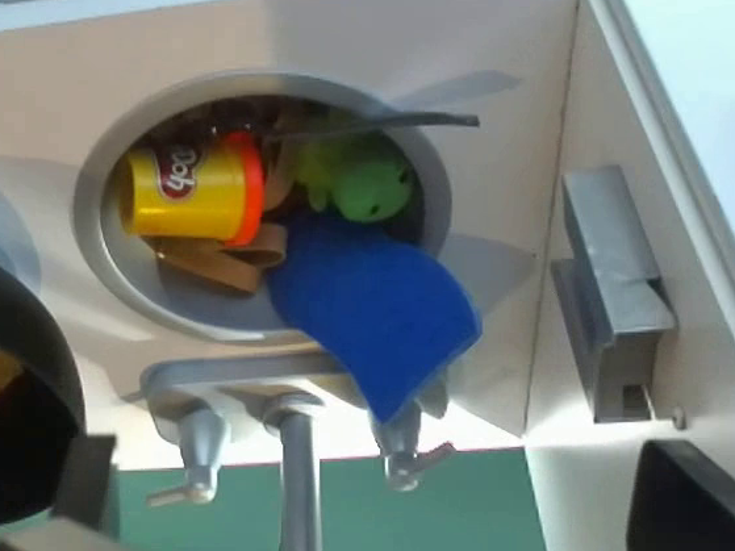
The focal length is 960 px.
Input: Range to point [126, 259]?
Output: About 44.6 centimetres
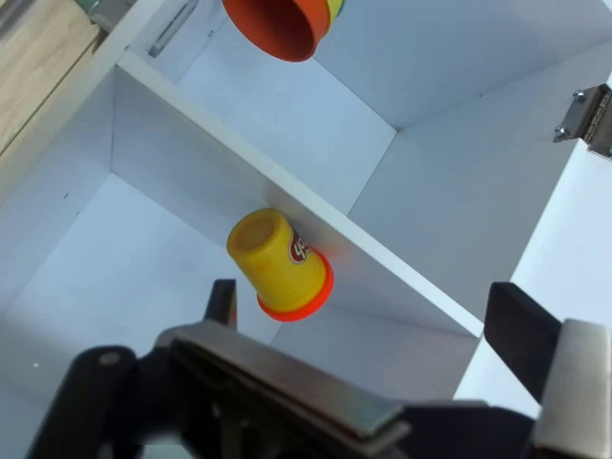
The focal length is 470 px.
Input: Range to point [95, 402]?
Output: About 9.4 centimetres
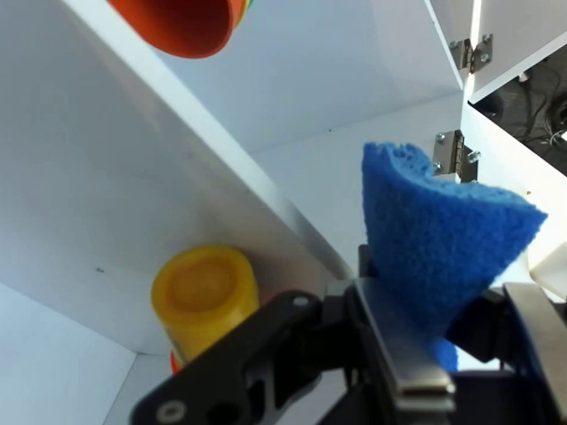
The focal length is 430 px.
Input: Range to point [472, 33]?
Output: About 41.2 centimetres
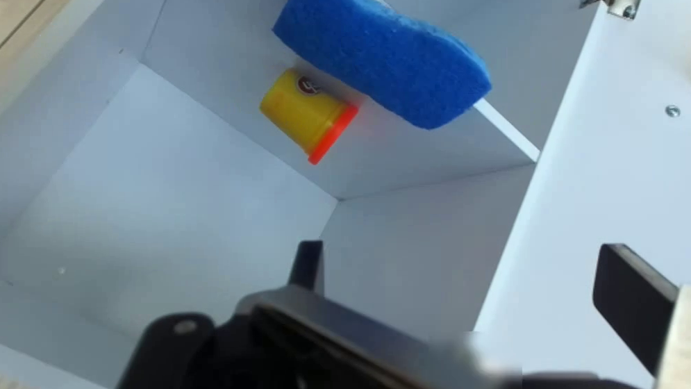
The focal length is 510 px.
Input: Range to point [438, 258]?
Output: About 34.6 centimetres
